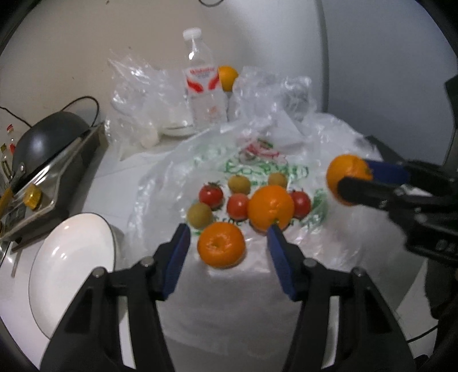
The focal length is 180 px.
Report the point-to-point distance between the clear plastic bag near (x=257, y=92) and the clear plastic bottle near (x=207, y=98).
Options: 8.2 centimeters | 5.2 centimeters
8.2 centimeters
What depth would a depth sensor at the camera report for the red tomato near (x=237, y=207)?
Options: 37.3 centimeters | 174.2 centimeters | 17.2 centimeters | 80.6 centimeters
17.2 centimeters
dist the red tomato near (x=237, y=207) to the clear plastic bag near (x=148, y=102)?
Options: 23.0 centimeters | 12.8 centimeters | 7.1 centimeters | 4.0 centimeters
23.0 centimeters
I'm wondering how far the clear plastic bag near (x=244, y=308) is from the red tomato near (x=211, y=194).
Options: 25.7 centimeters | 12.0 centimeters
12.0 centimeters
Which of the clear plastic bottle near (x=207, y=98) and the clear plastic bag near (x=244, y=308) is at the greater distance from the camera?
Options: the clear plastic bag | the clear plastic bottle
the clear plastic bottle
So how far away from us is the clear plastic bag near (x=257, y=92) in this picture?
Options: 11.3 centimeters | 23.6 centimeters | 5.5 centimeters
23.6 centimeters
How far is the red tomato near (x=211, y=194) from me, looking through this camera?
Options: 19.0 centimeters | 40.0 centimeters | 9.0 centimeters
19.0 centimeters
